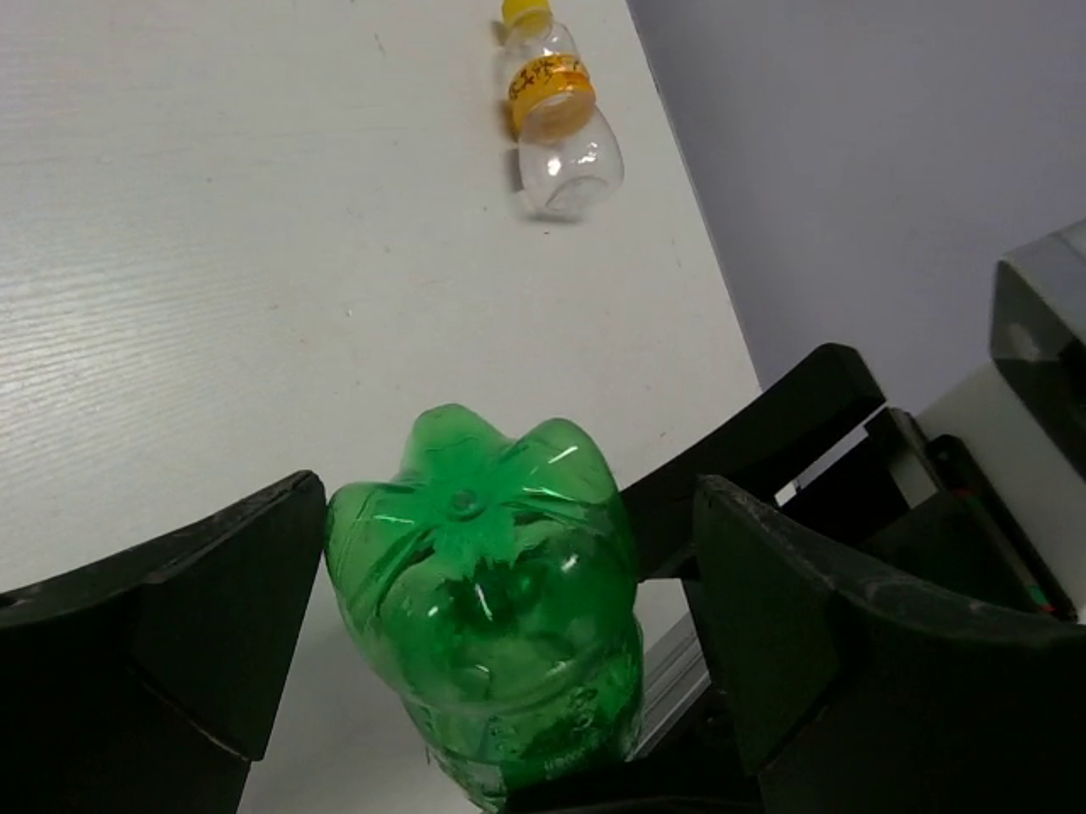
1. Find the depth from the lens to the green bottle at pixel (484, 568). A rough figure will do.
0.12 m
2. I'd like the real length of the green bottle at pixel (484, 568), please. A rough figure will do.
0.09 m
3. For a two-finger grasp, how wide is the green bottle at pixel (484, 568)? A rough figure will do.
0.06 m
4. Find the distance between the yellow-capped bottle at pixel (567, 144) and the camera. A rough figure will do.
0.43 m
